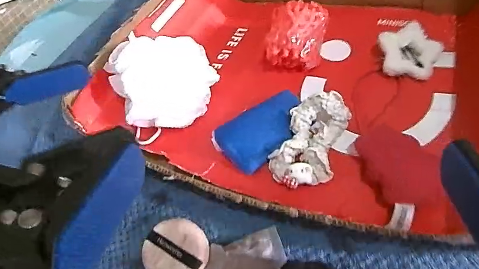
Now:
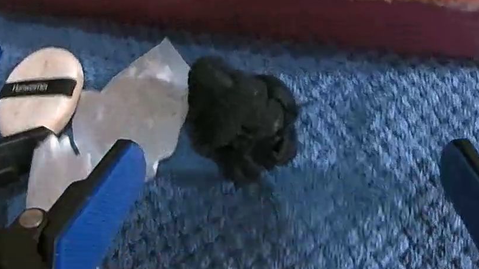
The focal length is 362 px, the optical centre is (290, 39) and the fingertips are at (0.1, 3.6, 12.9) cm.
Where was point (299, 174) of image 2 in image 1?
out of view
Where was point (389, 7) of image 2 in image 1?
[408, 238]
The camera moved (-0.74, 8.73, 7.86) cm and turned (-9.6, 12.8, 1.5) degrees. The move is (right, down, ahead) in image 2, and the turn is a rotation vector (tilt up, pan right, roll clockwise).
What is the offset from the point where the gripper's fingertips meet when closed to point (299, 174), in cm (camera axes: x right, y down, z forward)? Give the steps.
Same point in image 1: out of view, so can't triangulate
Depth ≈ 12.0 cm
Right of the camera ≈ 0.3 cm
Down from the camera ≈ 4.7 cm
Offset = (right, down, depth) - fingertips = (0.3, 4.7, 12.0) - (0.1, 3.6, 12.9) = (0.2, 1.1, -0.9) cm
Between the fingers? yes
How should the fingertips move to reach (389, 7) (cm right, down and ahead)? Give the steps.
Same point in image 1: (408, 238)
Lens distortion: too large to triangulate
Depth ≈ 11.7 cm
Right of the camera = (x - centre x) * depth / focal length = (389 - 290) * 11.7 / 362 = 3.2 cm
Down from the camera = (y - centre y) * depth / focal length = (7 - 39) * 11.7 / 362 = -1.0 cm
Offset = (right, down, depth) - fingertips = (3.2, -1.0, 11.7) - (0.1, 3.6, 12.9) = (3.1, -4.6, -1.2) cm
Between the fingers? no
